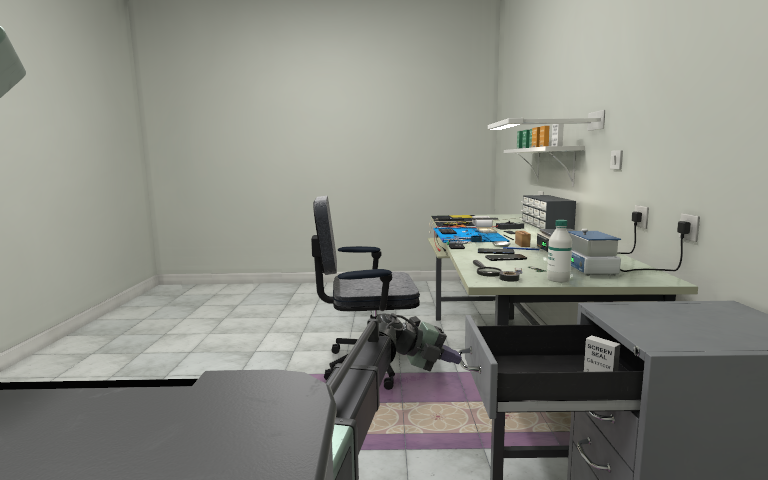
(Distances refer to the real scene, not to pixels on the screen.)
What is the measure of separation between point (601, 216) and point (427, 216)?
214.8 centimetres

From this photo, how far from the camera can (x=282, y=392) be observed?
155 millimetres

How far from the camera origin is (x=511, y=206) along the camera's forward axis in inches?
140.28

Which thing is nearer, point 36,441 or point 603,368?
point 36,441

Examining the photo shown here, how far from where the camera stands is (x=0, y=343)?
2.514m

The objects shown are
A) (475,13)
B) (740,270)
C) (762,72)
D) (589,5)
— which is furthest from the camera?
(475,13)

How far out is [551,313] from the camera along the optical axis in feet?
8.954

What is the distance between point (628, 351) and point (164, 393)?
1272mm

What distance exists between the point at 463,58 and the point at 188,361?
126.26 inches

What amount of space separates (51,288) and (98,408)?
3.457 metres

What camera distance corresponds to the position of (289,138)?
13.166 feet

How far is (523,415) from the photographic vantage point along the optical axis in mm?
1994

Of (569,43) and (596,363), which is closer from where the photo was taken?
(596,363)

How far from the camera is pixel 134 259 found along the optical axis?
3863 millimetres

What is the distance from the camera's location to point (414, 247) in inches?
164.81

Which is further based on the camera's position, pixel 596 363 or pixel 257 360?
pixel 257 360

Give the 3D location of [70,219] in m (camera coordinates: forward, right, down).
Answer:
(3.086, -2.171, -0.142)

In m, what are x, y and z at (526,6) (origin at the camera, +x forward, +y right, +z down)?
(3.118, 0.997, -1.634)

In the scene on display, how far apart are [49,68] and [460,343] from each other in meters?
3.200

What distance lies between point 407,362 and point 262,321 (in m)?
1.229

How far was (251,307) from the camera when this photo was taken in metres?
3.538

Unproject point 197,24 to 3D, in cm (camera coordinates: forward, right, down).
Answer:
(384.6, -161.0, -186.0)

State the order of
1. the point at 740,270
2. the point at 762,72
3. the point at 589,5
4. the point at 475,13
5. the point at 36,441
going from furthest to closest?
the point at 475,13, the point at 589,5, the point at 740,270, the point at 762,72, the point at 36,441
